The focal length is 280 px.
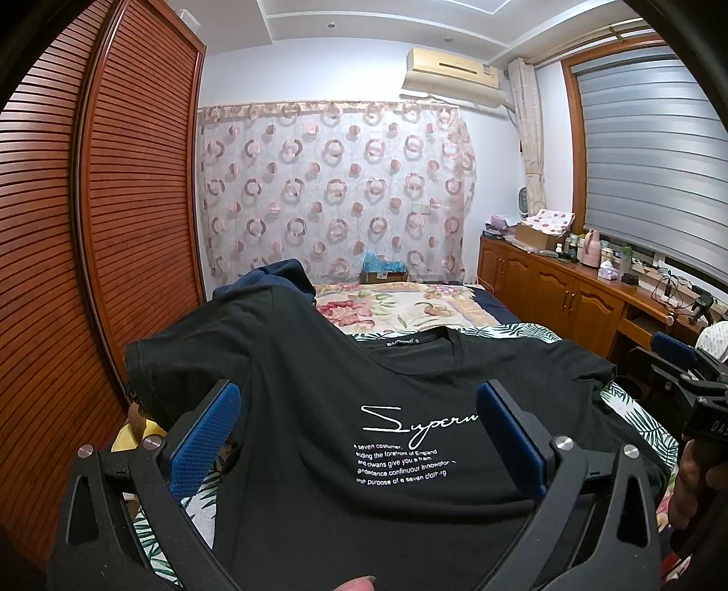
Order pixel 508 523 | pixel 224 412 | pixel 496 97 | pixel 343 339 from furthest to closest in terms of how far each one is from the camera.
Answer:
pixel 496 97 > pixel 343 339 > pixel 508 523 > pixel 224 412

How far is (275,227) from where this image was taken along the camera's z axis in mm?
2051

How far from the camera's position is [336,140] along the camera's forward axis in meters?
1.878

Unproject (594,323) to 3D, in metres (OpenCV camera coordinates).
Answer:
(1.273, 0.091, 1.100)

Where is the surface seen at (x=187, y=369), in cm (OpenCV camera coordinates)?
(-16.3, 6.0, 23.2)

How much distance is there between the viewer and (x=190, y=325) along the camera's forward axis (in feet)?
0.992

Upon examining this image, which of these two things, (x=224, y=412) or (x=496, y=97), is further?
(x=496, y=97)

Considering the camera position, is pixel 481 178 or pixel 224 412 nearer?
pixel 224 412

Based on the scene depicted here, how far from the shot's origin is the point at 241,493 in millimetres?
187

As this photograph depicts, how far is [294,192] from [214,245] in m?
0.766

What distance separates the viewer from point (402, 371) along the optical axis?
1.262 feet

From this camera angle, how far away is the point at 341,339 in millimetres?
391

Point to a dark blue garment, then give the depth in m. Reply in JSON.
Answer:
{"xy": [273, 273], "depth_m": 0.399}

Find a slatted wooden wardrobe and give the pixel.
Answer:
(91, 205)

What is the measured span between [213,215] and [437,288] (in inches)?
68.60

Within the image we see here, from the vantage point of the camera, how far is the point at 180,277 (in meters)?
1.011

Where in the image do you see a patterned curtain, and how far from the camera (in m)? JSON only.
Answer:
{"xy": [337, 182], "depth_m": 1.998}

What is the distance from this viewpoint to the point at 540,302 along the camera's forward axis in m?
1.550

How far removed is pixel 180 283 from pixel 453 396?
111.5 cm

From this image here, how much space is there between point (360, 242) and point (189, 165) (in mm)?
1429

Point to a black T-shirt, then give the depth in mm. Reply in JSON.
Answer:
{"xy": [319, 387], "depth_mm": 294}
